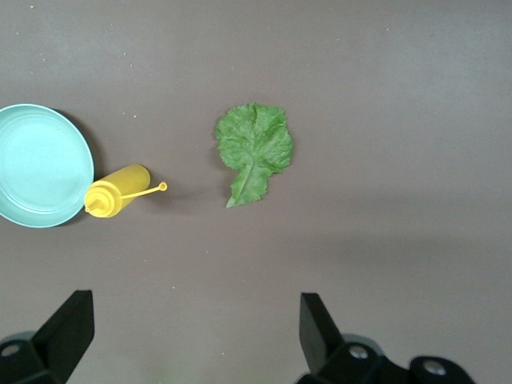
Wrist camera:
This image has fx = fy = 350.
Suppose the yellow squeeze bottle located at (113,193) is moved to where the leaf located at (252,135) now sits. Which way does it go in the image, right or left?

right

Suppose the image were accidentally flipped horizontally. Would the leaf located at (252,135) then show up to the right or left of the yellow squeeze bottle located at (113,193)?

left

